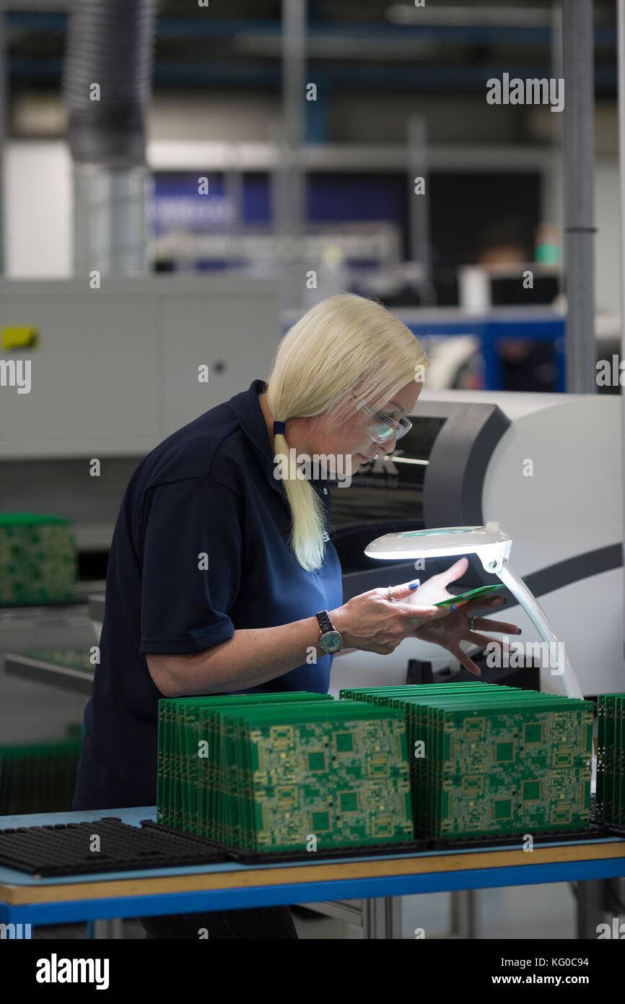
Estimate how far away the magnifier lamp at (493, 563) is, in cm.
722.7
